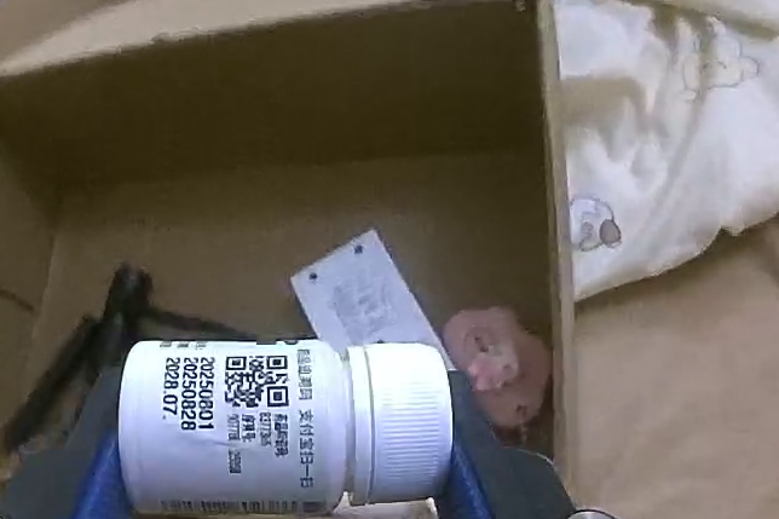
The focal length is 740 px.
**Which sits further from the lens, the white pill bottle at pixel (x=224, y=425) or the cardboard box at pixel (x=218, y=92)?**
the cardboard box

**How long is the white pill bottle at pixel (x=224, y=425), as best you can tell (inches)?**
1.8 inches

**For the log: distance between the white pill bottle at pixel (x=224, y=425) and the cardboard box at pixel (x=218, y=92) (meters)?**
0.252 meters

